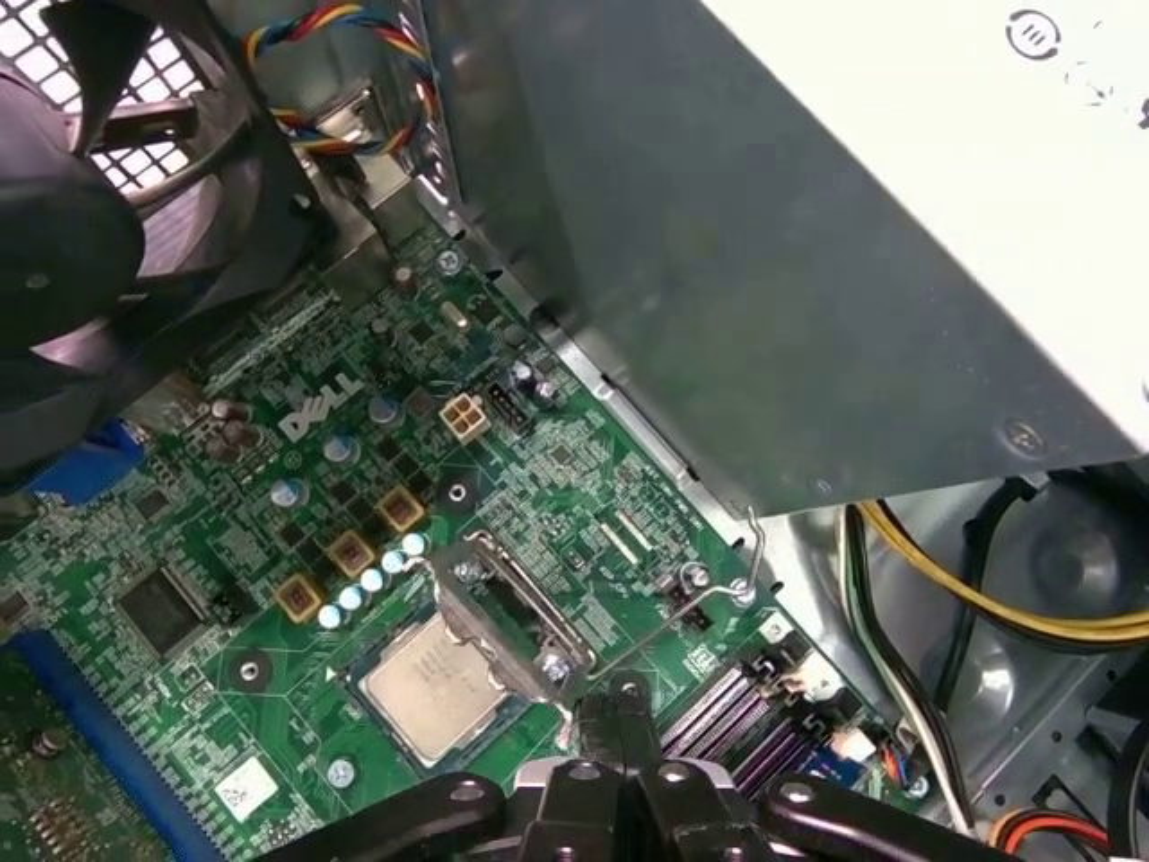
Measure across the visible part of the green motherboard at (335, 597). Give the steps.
Physical size ≈ 15.9 cm
Edge pixels: (155, 763), (573, 379)
Apparent size = √((573 - 155)² + (763 - 379)²) = 568 px
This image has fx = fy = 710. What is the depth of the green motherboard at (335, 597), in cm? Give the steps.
Depth = focal length · physical size / apparent size = 710 · 15.9 / 568 = 19.9 cm
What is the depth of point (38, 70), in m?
0.12
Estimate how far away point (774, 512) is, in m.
0.19
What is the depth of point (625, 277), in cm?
15.4
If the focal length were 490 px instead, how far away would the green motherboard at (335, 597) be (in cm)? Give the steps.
Depth = focal length · physical size / apparent size = 490 · 15.9 / 568 = 13.7 cm
